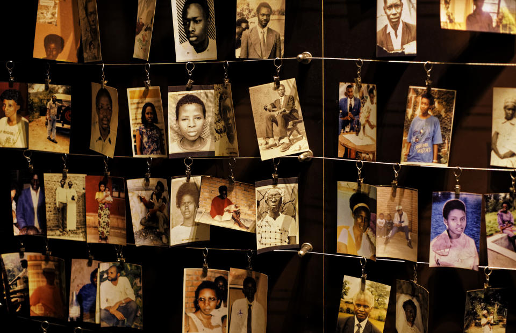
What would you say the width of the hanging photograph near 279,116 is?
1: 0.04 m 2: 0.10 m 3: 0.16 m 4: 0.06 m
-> 2
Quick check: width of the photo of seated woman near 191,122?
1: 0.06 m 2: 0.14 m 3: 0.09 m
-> 3
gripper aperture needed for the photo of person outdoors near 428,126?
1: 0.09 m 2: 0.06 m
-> 1
